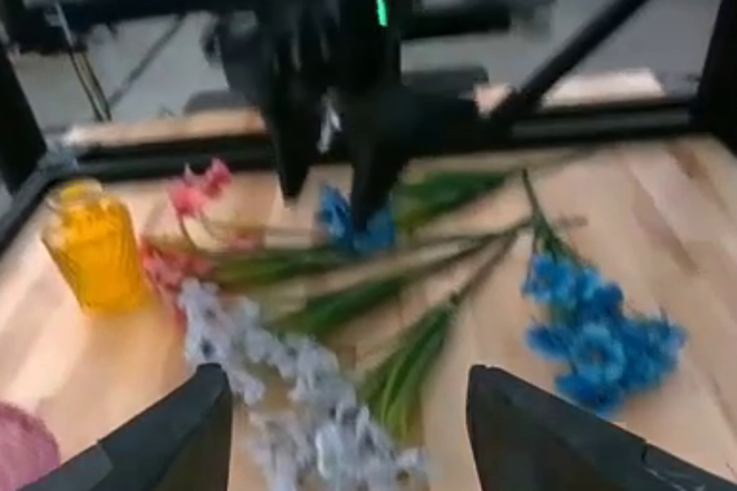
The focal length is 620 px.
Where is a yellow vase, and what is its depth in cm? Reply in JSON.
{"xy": [88, 230], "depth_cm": 49.2}
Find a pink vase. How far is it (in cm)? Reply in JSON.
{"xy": [4, 455], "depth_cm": 34.6}
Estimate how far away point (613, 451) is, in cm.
7.2
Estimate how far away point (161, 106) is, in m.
3.150
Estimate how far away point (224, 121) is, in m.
0.802
